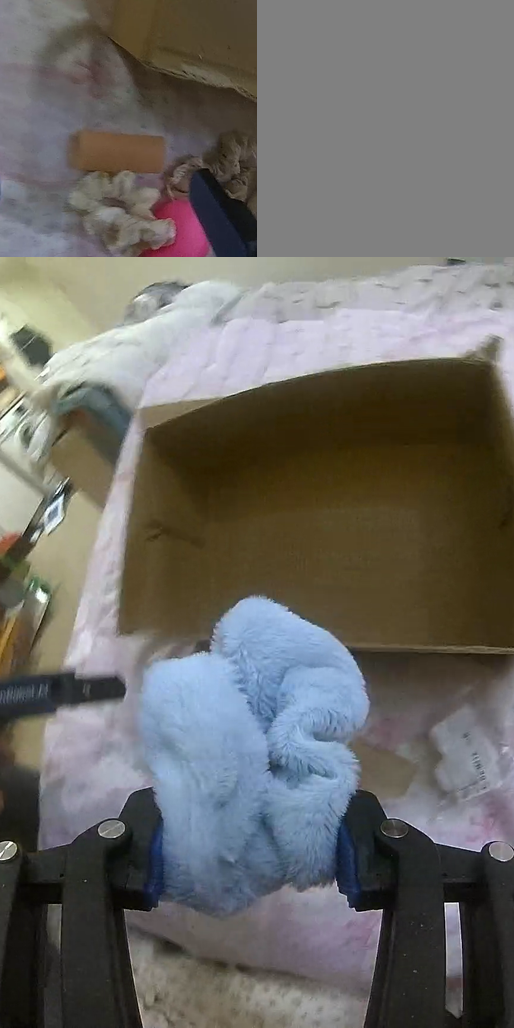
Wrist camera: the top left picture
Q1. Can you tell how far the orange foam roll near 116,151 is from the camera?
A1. 16.0 cm

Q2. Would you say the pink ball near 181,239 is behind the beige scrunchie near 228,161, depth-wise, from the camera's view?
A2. No

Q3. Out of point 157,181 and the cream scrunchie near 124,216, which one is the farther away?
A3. Point 157,181

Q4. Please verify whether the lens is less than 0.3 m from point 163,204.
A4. Yes

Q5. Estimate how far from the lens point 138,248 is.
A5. 16.3 cm

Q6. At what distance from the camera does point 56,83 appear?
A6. 15.5 cm

